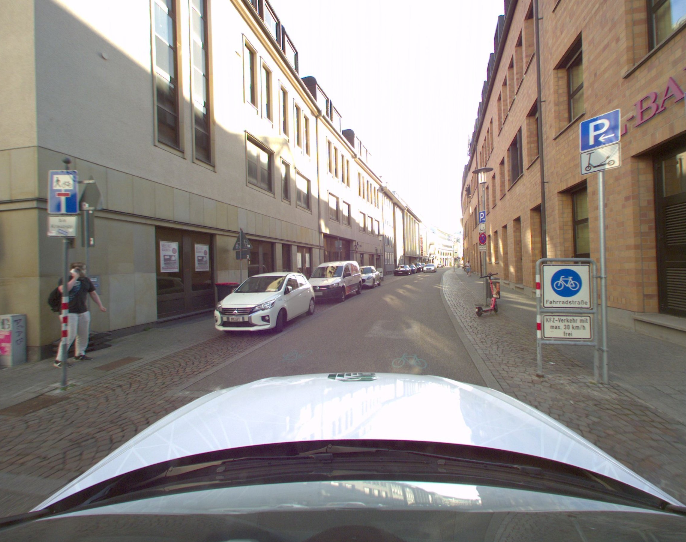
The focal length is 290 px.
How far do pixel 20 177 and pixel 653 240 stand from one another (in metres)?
12.5

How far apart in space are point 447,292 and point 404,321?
808cm

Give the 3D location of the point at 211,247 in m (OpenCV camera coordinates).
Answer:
(-4.54, -0.81, 10.07)

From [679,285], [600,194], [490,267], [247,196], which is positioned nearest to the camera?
[679,285]

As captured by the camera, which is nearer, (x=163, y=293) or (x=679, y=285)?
(x=679, y=285)

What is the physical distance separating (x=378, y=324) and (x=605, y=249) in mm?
5611

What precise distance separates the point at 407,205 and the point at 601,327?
5824 cm

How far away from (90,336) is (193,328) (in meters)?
2.36

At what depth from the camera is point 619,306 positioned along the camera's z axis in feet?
20.8

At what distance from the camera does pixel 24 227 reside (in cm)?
572

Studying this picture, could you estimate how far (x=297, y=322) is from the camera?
8.49 metres

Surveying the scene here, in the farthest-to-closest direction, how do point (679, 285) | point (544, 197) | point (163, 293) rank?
point (544, 197)
point (163, 293)
point (679, 285)

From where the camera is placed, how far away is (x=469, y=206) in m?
36.6

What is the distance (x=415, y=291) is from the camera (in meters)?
15.2

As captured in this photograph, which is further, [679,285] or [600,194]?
[600,194]

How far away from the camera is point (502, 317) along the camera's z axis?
26.8ft

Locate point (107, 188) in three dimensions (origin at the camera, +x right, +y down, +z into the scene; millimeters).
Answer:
(-5348, -1853, 6633)

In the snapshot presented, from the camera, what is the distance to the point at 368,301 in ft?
38.7

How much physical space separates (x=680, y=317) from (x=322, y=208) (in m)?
17.8

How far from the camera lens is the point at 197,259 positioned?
9494 millimetres

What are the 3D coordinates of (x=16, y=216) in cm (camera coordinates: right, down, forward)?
(-629, -104, 568)

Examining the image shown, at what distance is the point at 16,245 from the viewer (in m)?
5.69

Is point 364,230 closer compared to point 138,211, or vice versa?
point 138,211
